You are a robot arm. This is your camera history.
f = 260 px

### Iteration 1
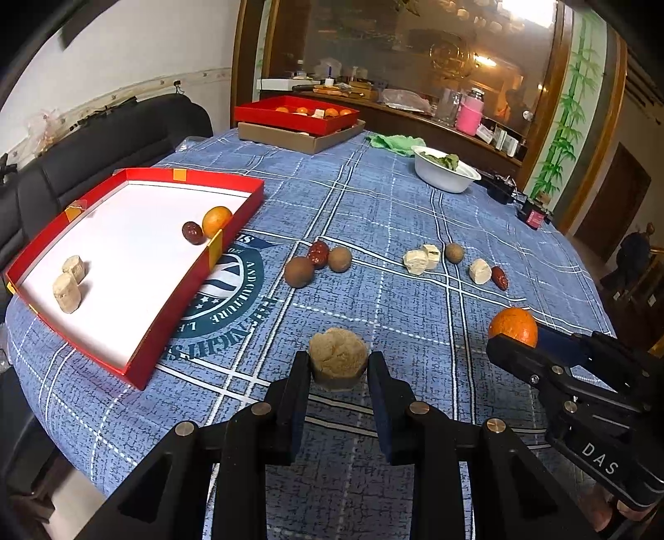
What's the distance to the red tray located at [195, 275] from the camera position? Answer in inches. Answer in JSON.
{"answer_in": 7.1}
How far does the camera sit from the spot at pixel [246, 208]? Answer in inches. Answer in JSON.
{"answer_in": 9.9}
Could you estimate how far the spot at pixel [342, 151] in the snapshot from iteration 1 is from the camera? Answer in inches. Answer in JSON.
{"answer_in": 18.9}

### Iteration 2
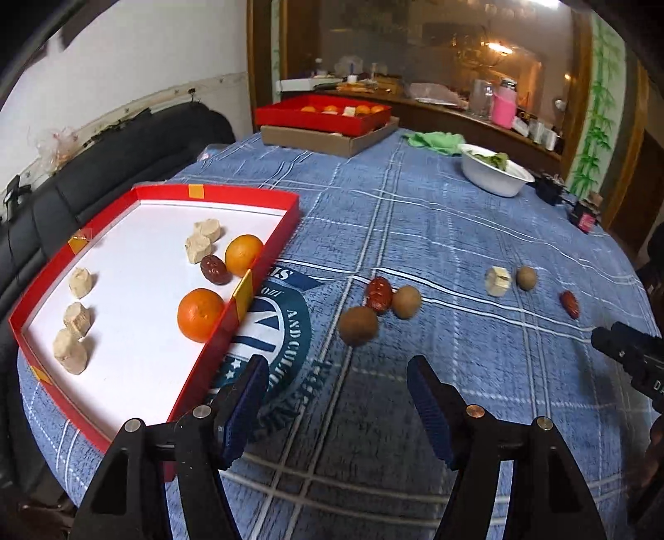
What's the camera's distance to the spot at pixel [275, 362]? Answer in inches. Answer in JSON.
{"answer_in": 6.0}
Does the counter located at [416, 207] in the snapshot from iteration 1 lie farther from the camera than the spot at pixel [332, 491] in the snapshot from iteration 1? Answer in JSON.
{"answer": true}
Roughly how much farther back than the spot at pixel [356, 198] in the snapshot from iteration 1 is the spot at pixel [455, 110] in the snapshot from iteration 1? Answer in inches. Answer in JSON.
{"answer_in": 12.5}
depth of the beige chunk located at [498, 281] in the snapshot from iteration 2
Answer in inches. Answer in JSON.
{"answer_in": 7.1}
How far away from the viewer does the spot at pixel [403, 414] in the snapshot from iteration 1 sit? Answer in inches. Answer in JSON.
{"answer_in": 3.0}
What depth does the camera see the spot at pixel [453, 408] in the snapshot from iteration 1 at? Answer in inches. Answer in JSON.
{"answer_in": 6.1}
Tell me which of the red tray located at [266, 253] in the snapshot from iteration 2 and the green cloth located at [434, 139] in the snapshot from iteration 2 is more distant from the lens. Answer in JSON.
{"answer": "green cloth"}
